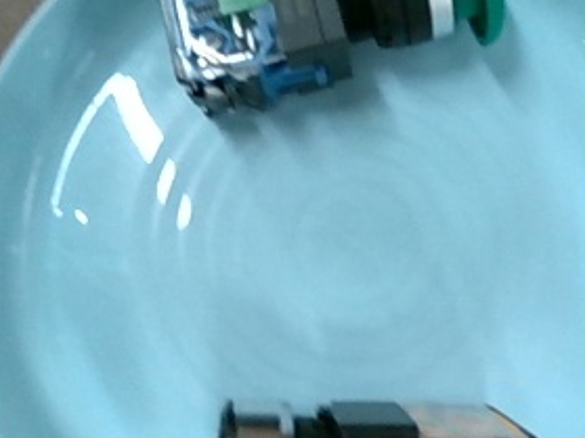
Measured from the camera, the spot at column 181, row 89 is two hundred thirteen millimetres away.
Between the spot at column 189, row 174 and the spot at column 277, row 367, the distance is fifty-three millimetres.
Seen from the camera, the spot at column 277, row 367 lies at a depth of two hundred three millimetres.
